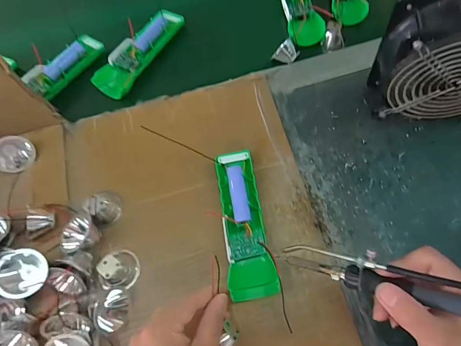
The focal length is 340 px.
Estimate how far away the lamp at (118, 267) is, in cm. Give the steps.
Edge pixels: (95, 269), (140, 269)
Actual span ~ 4.7 cm
Span in pixels = 140 - 95 = 45 px
Depth = focal length * actual span / span in pixels = 340 * 4.7 / 45 = 35.5 cm
